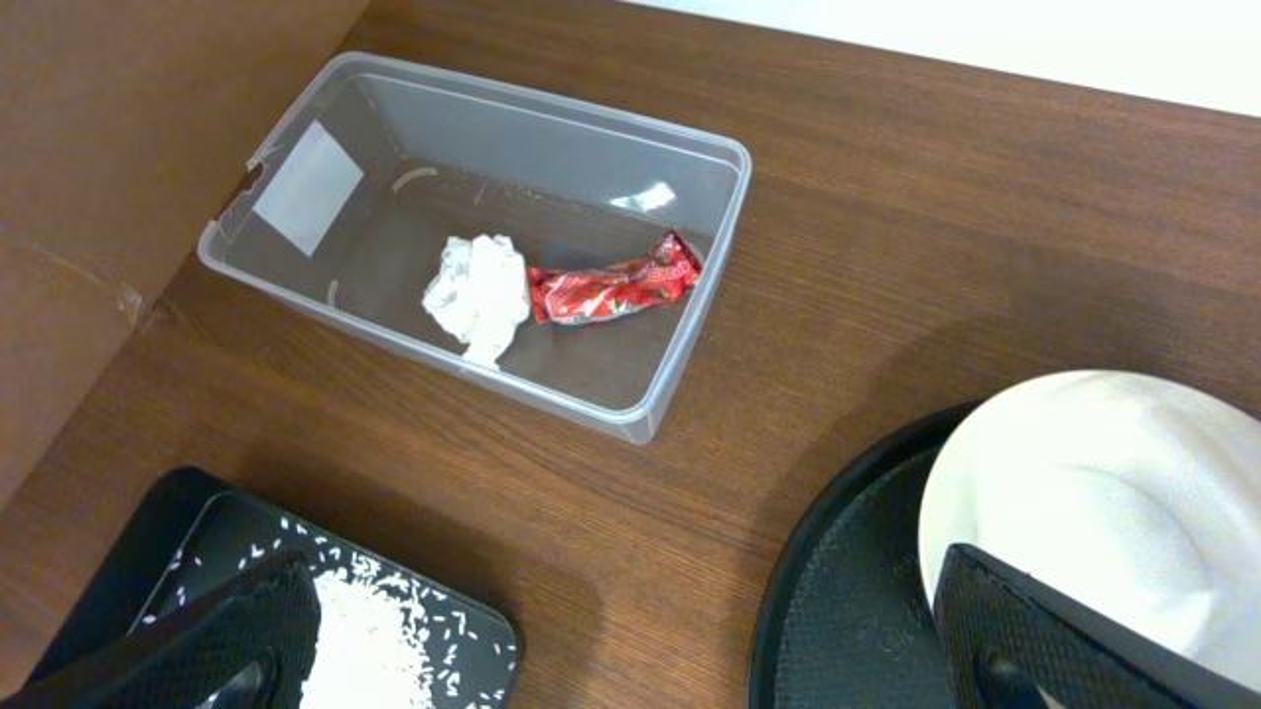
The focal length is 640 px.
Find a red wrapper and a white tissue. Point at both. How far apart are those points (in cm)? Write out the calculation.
Red wrapper: pixel (601, 294), depth ~ 43.0 cm
White tissue: pixel (475, 302), depth ~ 44.4 cm
Gap in the image plane ~ 8.8 cm
Depth gap = 44.4 - 43.0 = 1.4 cm
Total distance = sqrt(gap in the image plane**2 + depth gap**2) = sqrt(8.8**2 + 1.4**2) = 8.9 cm
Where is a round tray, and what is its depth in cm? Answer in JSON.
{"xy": [848, 652], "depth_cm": 35.2}
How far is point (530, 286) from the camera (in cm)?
44.9
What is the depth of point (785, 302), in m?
0.444
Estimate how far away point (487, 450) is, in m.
0.429
